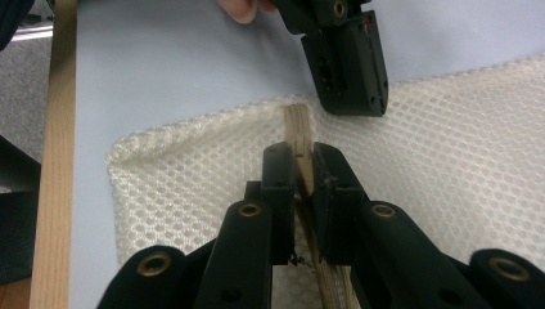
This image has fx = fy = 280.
Q: What's the camera's distance to the spot at (456,28) (cm)? No need to be exact.
A: 15
Q: Give me the depth of the beige zipper strip at (296,126). Use cm. No need to be exact.
A: 11
Q: Taking 30 cm as the threshold, is the spot at (401,63) beyond it from the camera?
A: No
Q: From this vantage point, how far off is the spot at (58,43) (cm)? No need to be exact.
A: 17
Q: Is the spot at (276,168) farther from the camera than the spot at (247,27)?
A: No
Q: What depth would a depth sensor at the camera report for the spot at (341,102) (cm)? No need to be exact.
A: 11
